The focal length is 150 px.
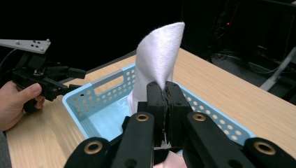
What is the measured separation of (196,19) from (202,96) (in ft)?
4.17

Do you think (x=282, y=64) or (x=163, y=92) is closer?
(x=163, y=92)

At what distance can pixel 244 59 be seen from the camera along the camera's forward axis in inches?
59.41

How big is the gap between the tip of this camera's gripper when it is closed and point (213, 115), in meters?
0.22

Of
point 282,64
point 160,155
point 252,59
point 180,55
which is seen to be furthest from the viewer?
point 252,59

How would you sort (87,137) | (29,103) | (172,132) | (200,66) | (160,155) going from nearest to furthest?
(172,132), (87,137), (160,155), (29,103), (200,66)

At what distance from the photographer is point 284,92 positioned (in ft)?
4.62

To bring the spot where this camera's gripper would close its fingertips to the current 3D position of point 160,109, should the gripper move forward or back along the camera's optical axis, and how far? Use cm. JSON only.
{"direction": "back", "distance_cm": 3.3}

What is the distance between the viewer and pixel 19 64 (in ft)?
0.94

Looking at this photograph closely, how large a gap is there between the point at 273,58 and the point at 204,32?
900mm

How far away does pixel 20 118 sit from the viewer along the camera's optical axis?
12.93 inches

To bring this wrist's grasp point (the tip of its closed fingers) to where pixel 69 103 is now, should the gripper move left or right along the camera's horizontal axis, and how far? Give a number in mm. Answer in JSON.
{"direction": "left", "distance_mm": 163}

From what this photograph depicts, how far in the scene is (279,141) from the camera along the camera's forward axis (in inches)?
12.97

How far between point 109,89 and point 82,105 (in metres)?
0.07

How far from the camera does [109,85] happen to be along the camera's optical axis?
1.476 ft

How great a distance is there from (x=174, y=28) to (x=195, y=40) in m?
1.65

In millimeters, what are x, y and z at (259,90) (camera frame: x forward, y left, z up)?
(452, -335, -20)

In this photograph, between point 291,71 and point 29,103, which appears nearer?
point 29,103

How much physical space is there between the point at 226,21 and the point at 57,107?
2.01 m

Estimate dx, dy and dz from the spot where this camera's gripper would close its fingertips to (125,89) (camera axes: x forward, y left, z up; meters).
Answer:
(0.284, 0.067, -0.009)

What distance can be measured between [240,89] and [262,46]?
1.71 m

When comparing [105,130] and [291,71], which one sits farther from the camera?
[291,71]

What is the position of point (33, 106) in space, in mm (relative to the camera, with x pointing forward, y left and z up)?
(338, 255, -51)

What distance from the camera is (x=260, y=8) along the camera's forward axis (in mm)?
1279

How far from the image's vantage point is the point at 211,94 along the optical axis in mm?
432

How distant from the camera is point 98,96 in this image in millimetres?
346

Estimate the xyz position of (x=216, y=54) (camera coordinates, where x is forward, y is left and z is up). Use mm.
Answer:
(1872, -854, 365)
